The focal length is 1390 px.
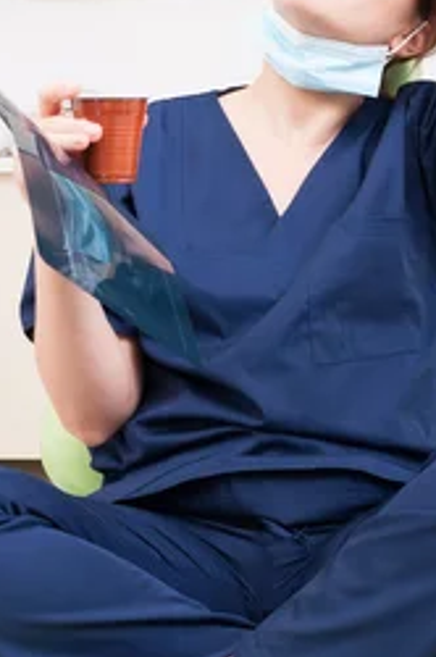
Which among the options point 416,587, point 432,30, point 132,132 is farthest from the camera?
point 432,30

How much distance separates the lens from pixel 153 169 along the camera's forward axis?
135 centimetres

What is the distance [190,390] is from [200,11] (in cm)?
273

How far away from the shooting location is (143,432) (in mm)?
1257

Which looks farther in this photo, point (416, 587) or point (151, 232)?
point (151, 232)

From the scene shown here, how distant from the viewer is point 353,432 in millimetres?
1192

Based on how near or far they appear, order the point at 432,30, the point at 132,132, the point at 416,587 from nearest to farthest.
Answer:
the point at 416,587 → the point at 132,132 → the point at 432,30

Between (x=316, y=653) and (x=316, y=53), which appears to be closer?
(x=316, y=653)

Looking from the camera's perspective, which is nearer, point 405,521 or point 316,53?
point 405,521

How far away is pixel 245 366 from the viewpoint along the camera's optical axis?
4.00 feet

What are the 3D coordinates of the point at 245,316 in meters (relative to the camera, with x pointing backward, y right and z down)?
(-1.25, 0.02, -0.01)

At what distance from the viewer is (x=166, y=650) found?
1.01 meters

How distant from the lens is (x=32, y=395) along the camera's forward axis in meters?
3.39

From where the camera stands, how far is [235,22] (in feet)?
12.5

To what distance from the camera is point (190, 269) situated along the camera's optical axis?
1278 millimetres

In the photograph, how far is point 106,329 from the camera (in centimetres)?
125

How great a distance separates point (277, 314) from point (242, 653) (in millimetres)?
350

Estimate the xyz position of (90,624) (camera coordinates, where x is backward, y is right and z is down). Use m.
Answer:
(-0.99, -0.09, 0.21)

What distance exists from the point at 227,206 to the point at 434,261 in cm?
20

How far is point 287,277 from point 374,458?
7.3 inches

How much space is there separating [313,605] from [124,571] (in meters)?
0.15

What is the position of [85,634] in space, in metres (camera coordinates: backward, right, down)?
(-0.99, -0.09, 0.22)

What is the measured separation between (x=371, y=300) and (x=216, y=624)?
1.15 feet
